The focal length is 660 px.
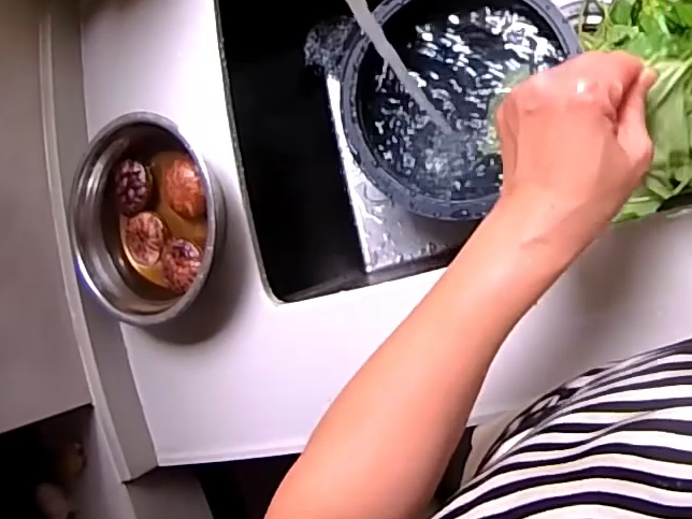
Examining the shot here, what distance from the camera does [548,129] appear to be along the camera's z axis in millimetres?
294

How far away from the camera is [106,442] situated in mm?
595

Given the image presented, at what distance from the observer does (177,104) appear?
59.5 centimetres

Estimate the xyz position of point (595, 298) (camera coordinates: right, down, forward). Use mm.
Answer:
(180, 30, 456)

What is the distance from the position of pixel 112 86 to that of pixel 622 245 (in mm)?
506

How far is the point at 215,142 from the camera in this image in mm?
576

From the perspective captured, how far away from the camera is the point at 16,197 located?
587 millimetres

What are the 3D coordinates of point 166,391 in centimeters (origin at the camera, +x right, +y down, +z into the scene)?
(-17.9, 12.6, 61.8)

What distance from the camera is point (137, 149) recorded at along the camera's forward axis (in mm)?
600

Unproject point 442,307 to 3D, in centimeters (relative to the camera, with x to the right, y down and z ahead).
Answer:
(4.7, 2.4, 32.4)

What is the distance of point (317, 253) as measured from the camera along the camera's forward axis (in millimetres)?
731

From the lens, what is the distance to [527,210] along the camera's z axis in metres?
0.306

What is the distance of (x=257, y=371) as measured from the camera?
57.5 cm
